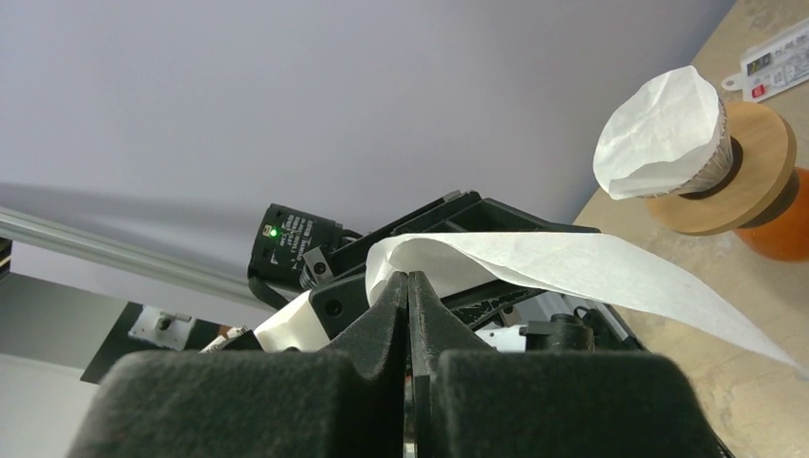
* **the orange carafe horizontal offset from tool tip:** 13.6 in right
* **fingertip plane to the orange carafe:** 6.1 in
